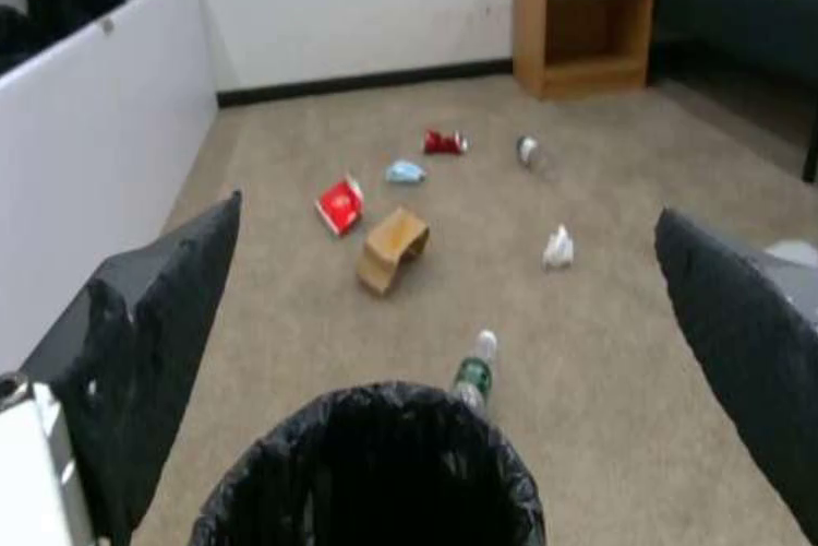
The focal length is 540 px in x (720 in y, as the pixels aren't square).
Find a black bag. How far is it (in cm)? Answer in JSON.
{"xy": [384, 475], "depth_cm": 46.9}
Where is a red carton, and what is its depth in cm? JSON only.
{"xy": [340, 202], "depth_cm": 129.7}
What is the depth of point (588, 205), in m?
1.31
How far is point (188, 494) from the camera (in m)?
0.74
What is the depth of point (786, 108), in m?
1.71
